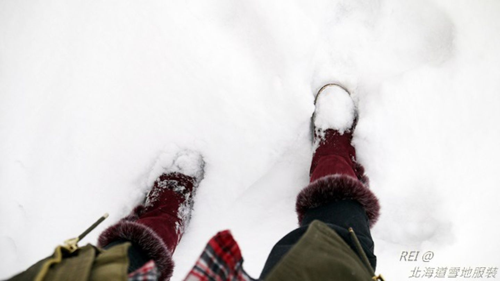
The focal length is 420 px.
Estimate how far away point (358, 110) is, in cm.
96.1
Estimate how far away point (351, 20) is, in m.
0.938
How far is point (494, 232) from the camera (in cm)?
93.4
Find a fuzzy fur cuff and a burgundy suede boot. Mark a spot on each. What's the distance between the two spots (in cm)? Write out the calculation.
Fuzzy fur cuff: pixel (336, 194), depth ≈ 73.5 cm
Burgundy suede boot: pixel (335, 157), depth ≈ 90.4 cm
Gap in the image plane ≈ 6.7 cm
Depth gap = 90.4 − 73.5 = 16.9 cm
Total distance = √(gap in the image plane² + depth gap²) = √(6.7² + 16.9²) = 18.2 cm
